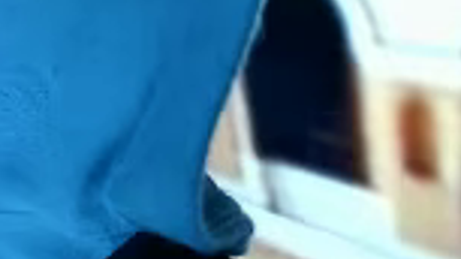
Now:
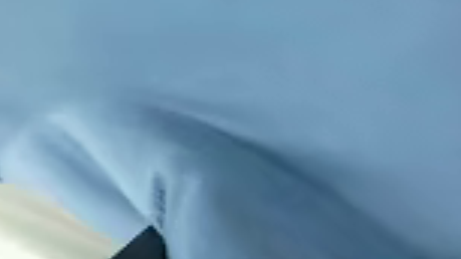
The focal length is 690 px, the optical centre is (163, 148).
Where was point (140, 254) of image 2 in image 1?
on the gripper
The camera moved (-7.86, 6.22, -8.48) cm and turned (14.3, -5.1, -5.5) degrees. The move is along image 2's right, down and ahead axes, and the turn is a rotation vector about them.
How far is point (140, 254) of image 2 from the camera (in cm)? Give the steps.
In image 1: it moves with the camera, so can't triangulate
Estimated depth ≈ 17.1 cm
